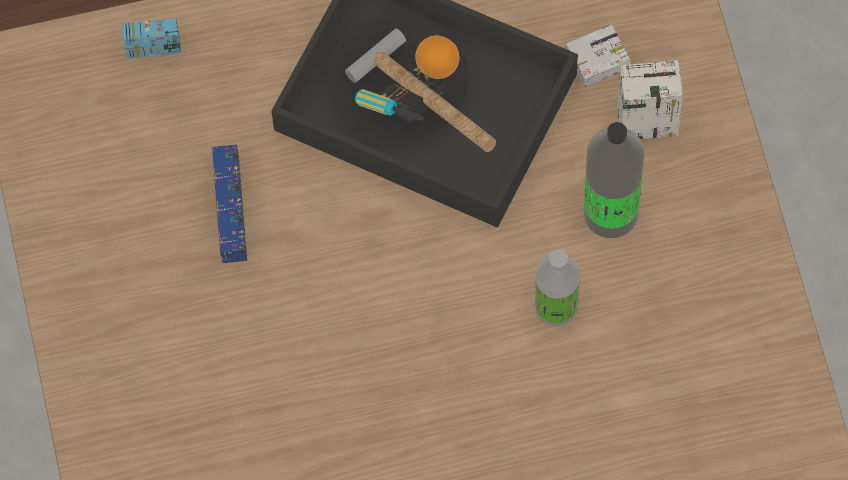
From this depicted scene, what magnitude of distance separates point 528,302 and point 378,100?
0.40 meters

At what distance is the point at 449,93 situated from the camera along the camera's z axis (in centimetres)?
565.7

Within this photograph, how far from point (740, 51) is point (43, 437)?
5.012 ft

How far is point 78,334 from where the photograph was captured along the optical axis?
217.37 inches

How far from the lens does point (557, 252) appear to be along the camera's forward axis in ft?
17.54

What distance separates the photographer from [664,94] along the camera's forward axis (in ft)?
18.03

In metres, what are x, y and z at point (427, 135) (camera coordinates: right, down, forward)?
(0.006, -0.168, 5.642)

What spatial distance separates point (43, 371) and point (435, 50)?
80.2 centimetres

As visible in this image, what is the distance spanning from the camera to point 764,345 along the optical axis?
18.020 ft

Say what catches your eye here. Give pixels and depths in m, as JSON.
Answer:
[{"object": "bottle", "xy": [613, 181], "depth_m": 5.365}]

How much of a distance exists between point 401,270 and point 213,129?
15.49 inches

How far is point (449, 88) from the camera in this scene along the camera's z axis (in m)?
5.66

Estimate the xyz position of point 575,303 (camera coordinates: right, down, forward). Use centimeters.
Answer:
(23.7, 9.9, 546.3)

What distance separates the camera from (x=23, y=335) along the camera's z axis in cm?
654.2

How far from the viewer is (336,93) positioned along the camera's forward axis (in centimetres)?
565.2
